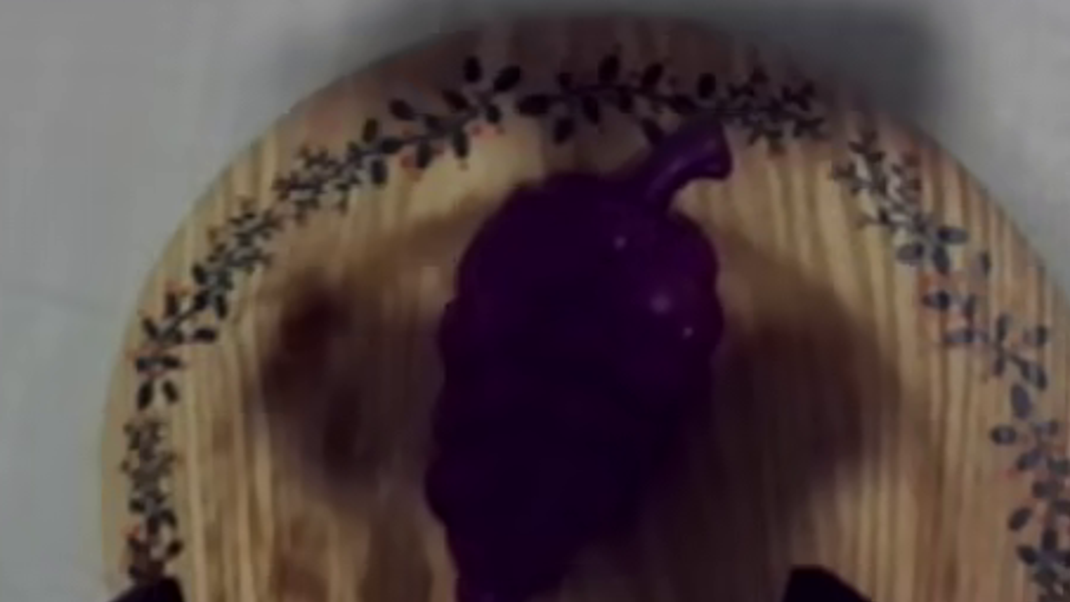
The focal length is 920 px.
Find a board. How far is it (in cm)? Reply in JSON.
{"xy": [884, 433], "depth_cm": 22.1}
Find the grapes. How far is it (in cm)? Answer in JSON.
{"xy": [575, 395], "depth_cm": 19.8}
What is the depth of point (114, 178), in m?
0.27
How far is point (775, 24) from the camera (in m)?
0.22
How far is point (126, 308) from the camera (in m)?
0.28
